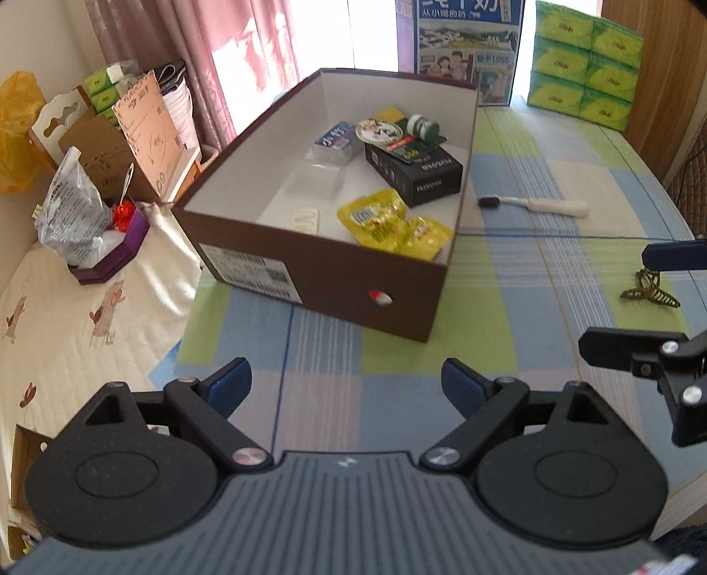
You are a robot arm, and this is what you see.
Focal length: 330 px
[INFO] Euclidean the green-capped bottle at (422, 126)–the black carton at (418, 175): 7.9 cm
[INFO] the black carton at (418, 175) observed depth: 37.2 cm
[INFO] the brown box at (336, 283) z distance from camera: 27.0 cm
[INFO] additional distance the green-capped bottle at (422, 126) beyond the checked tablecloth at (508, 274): 5.1 cm
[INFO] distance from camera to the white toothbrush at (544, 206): 37.9 cm
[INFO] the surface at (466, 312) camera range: 31.6 cm
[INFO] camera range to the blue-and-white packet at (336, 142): 45.0 cm
